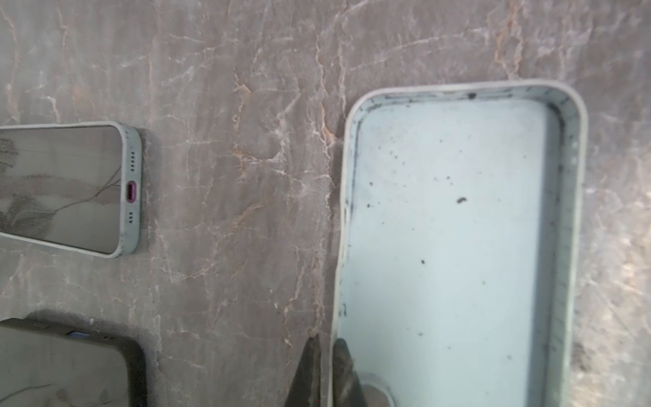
which farther the spot at 211,161 or the spot at 354,17 - the spot at 211,161
depth at the spot at 431,376 - 10cm
the spot at 570,325/the spot at 275,63 closer to camera - the spot at 570,325
